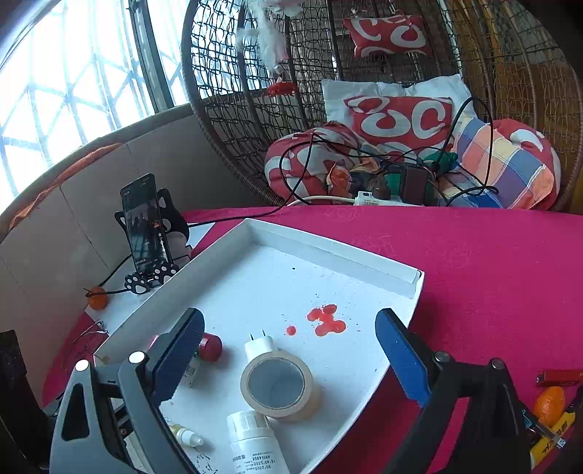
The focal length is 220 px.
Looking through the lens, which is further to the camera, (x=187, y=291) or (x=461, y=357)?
(x=187, y=291)

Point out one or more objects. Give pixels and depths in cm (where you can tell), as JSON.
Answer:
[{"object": "cat-paw stand", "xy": [175, 222], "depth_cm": 33.6}, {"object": "white shallow box", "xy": [328, 244], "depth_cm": 24.8}, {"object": "orange", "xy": [548, 401]}, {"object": "lighter", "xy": [559, 377]}, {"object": "white plug", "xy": [258, 343], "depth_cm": 18.0}, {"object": "white bottle", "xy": [253, 443]}]

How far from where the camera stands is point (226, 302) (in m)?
0.26

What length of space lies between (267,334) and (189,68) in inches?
21.30

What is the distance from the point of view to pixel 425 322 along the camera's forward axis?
178 millimetres

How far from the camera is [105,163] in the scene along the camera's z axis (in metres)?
0.35

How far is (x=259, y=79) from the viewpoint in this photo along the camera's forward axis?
0.56 metres

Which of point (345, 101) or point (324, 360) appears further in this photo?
point (345, 101)

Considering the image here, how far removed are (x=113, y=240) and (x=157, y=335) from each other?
0.971 ft

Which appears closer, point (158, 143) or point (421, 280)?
point (421, 280)

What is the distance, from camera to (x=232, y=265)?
0.31 m

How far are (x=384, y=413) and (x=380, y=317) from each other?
4.07 inches

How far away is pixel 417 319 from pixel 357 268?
8.5 cm

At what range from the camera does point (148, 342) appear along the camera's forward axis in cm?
23.1

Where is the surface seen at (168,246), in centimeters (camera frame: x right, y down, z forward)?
(-18.5, 0.0, 30.9)

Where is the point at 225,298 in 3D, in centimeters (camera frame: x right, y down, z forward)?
(-8.0, 6.5, 26.7)

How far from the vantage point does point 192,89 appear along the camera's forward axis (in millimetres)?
371

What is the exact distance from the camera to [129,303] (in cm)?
29.8
